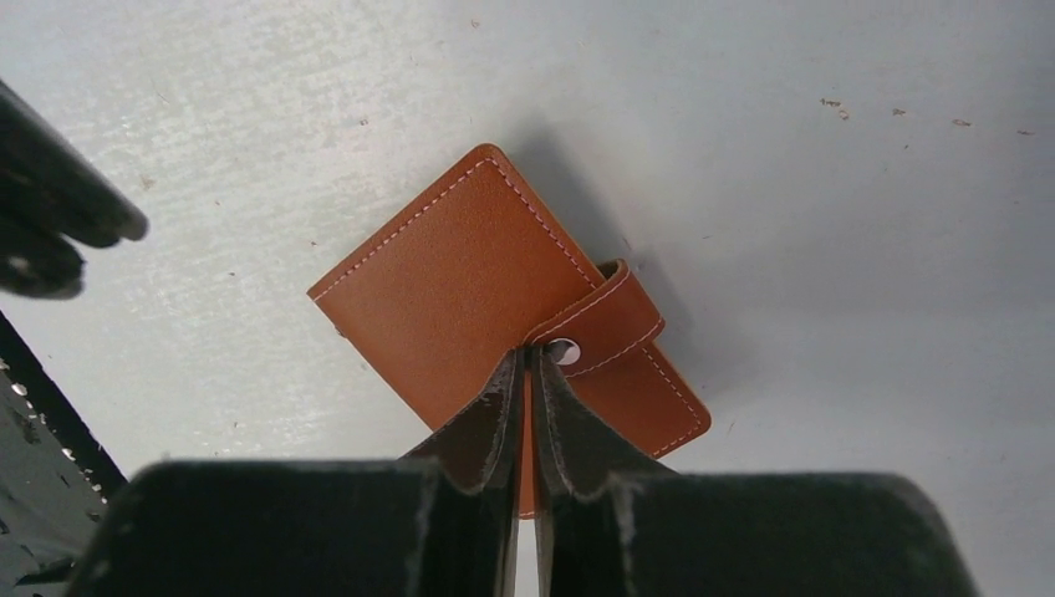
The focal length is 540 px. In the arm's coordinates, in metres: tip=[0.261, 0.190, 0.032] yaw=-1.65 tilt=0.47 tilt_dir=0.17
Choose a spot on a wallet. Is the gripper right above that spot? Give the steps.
Wallet: pixel (470, 282)
Going straight down, the gripper lands at: (535, 323)
Error right in the image ≈ -0.015 m
Error up in the image ≈ 0.022 m
Image right, in the arm's axes = (cos(yaw), sin(yaw)) = (cos(-1.65), sin(-1.65)) = (-0.079, -0.997)
Image up, in the arm's axes = (-sin(yaw), cos(yaw)) = (0.997, -0.079)
Move = error right × image right + error up × image up = -0.015 × (-0.079, -0.997) + 0.022 × (0.997, -0.079) = (0.023, 0.013) m
Goal = tip + move = (0.261, 0.190) + (0.023, 0.013) = (0.284, 0.203) m
Length of the move = √(0.023² + 0.013²) = 0.026 m
Lined up (within 0.02 m)? 0.026 ≥ 0.02, so no
